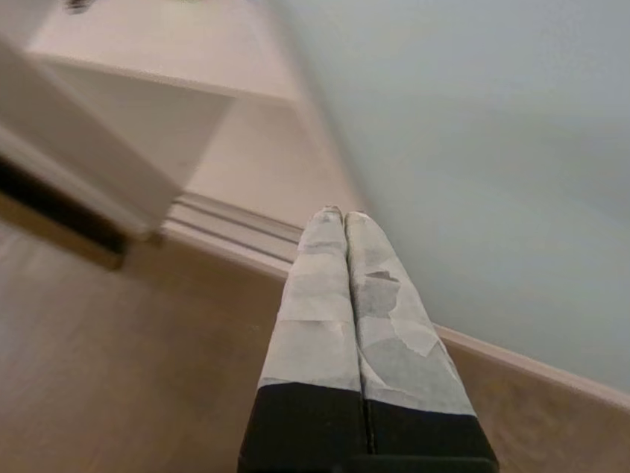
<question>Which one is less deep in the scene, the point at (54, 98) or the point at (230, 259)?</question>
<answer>the point at (54, 98)</answer>
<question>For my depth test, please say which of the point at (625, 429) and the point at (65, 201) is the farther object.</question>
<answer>The point at (65, 201), by depth.</answer>
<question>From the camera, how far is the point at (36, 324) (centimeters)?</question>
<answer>Around 119.2 cm.</answer>
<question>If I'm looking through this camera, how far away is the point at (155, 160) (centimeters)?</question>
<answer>About 101.2 cm from the camera.</answer>
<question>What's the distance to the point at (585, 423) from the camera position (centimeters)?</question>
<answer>Approximately 82.6 cm.</answer>
